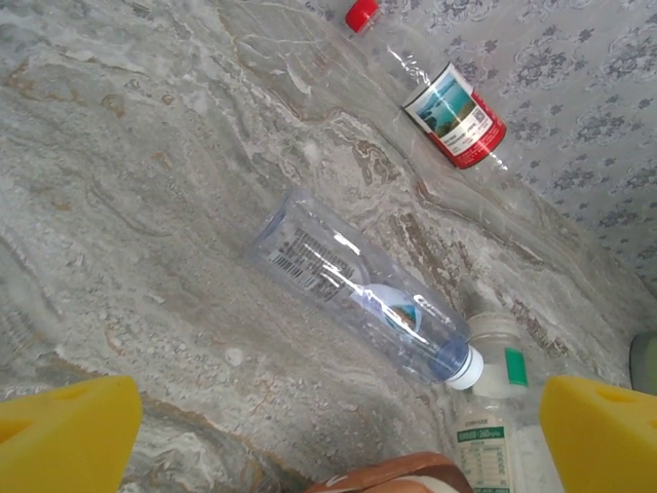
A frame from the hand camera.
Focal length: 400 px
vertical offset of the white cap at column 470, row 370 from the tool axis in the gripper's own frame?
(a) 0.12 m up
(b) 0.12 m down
(b) 0.12 m down
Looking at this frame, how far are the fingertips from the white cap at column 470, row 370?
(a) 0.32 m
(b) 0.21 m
(b) 0.21 m
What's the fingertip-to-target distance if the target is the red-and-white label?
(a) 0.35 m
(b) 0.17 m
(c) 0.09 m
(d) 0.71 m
(a) 0.35 m
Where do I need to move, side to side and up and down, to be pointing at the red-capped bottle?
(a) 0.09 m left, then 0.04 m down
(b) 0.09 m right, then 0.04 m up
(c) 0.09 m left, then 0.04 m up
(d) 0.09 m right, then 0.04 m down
(b) 0.09 m right, then 0.04 m up
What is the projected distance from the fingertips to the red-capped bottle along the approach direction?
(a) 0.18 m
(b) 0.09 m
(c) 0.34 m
(c) 0.34 m
